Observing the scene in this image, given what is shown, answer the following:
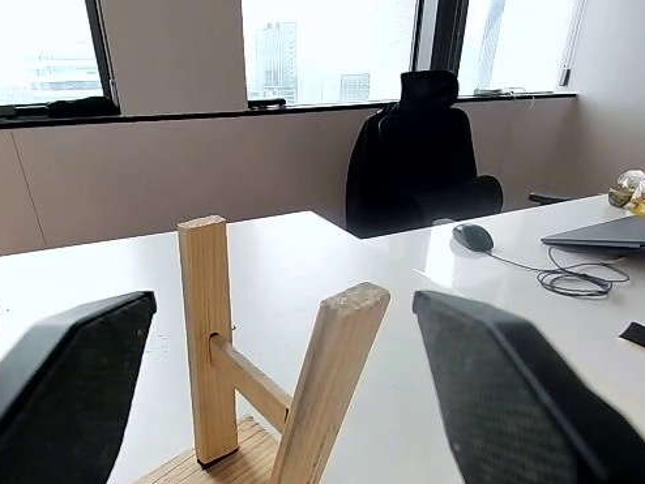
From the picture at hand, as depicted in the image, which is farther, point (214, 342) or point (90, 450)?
point (214, 342)

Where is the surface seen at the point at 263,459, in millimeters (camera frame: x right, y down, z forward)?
(-53, 194, 334)

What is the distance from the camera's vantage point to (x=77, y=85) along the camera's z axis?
136.7cm

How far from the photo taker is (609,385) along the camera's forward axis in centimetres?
47.2

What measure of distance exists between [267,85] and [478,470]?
5.747 ft

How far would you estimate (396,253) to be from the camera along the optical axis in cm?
82.0

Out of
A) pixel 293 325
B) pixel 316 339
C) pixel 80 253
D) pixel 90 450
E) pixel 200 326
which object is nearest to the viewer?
pixel 90 450

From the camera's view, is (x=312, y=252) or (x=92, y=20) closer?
(x=312, y=252)

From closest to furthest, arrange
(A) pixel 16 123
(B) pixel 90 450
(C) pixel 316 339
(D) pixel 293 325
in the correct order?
(B) pixel 90 450 < (C) pixel 316 339 < (D) pixel 293 325 < (A) pixel 16 123

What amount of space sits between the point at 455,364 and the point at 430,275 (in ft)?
2.210

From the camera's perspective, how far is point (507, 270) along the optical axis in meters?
0.754

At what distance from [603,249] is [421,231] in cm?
35.3

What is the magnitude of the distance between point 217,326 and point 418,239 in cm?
69.3

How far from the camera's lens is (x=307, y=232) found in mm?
923

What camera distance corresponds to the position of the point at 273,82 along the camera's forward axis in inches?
66.01

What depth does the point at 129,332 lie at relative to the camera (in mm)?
84

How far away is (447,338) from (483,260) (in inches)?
30.18

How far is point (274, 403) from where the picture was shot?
9.14 inches

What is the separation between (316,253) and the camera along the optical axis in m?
0.813

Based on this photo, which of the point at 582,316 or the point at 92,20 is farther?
the point at 92,20

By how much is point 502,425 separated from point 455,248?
0.823 metres

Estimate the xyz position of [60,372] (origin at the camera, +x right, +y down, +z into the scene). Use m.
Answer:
(-0.043, 0.021, 0.061)

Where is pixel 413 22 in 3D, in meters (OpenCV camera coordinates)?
(0.397, -0.965, 1.897)
